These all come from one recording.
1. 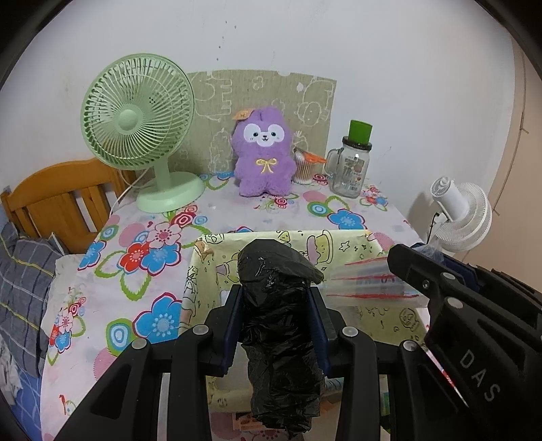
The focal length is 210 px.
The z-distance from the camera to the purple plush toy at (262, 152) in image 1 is forty-one centimetres.
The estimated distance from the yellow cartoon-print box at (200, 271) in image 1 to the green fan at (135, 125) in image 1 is twenty-six centimetres.
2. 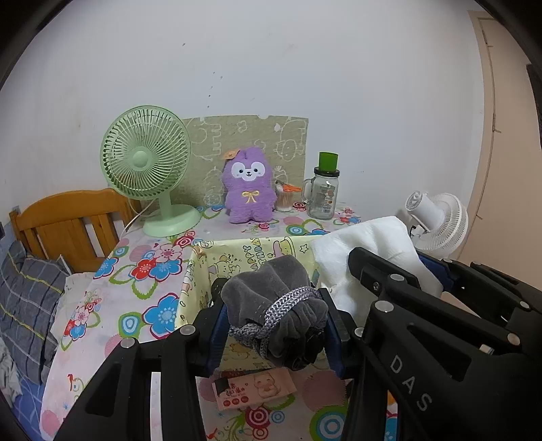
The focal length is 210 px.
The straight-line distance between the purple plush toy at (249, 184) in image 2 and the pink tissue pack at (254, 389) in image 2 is forty-six centimetres.
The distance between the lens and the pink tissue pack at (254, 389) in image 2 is nineteen centimetres.
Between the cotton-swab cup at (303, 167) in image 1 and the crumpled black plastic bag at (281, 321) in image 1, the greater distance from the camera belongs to the cotton-swab cup.
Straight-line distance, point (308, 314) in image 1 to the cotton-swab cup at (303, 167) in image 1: forty-four centimetres.
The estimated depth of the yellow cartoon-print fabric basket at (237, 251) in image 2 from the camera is thirty centimetres.
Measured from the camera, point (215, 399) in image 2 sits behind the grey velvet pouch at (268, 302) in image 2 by ten centimetres.
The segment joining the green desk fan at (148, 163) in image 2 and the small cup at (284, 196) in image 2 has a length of thirty-eight centimetres.
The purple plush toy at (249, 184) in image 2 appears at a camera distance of fifty-three centimetres.
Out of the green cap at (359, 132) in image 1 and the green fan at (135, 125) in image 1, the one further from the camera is the green cap.
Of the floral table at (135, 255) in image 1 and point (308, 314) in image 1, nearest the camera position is point (308, 314) in image 1.
